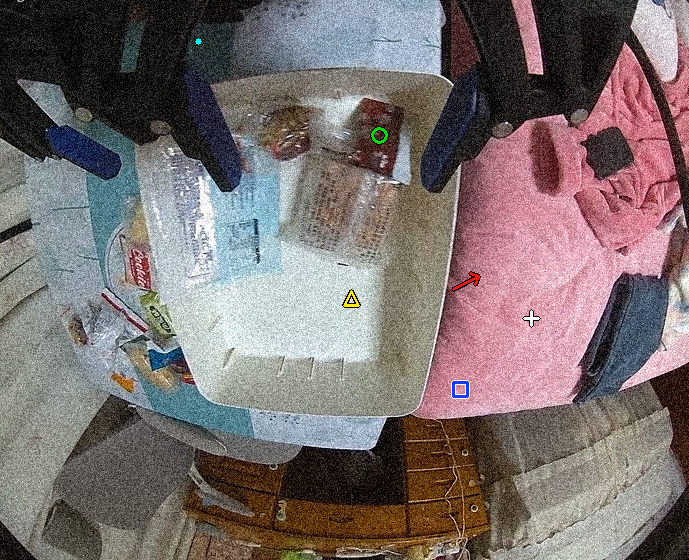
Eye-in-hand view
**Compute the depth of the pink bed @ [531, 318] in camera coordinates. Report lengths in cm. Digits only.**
49.3

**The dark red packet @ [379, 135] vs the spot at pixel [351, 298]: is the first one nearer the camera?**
Yes

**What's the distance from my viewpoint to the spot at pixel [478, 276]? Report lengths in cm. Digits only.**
46.2

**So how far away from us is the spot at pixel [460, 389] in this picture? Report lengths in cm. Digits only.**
56.3

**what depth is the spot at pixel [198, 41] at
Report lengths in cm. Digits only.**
19.6

